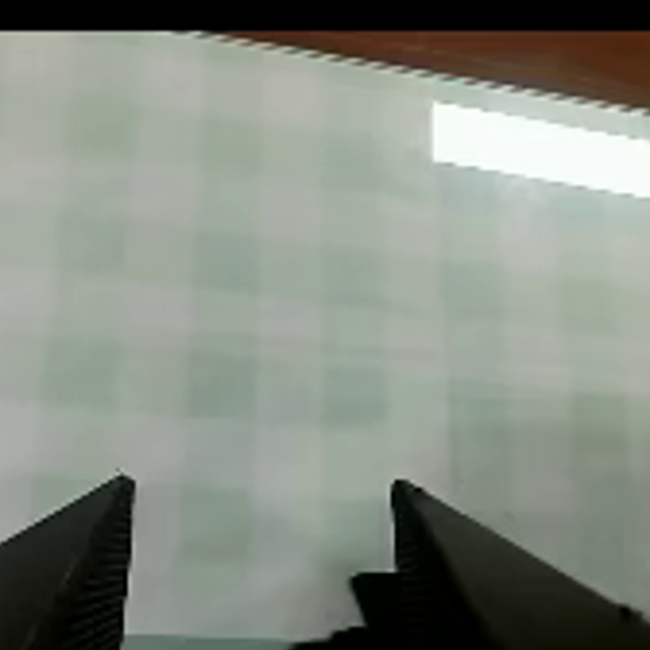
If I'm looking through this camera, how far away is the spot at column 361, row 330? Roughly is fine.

54 cm

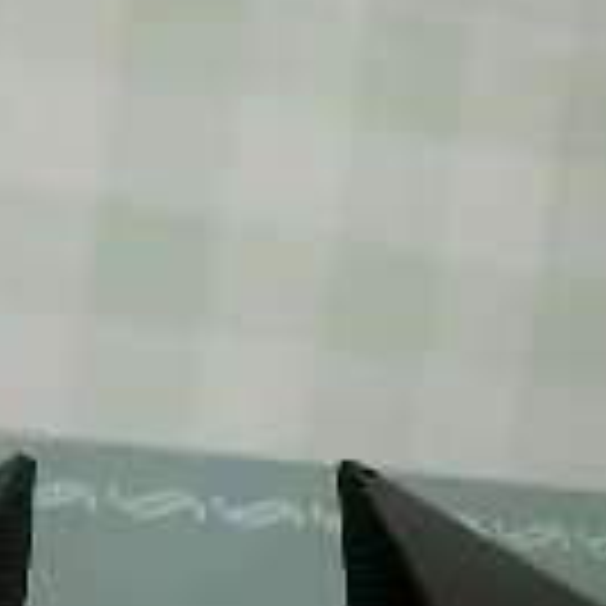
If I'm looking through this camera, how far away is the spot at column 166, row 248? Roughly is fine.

33 cm

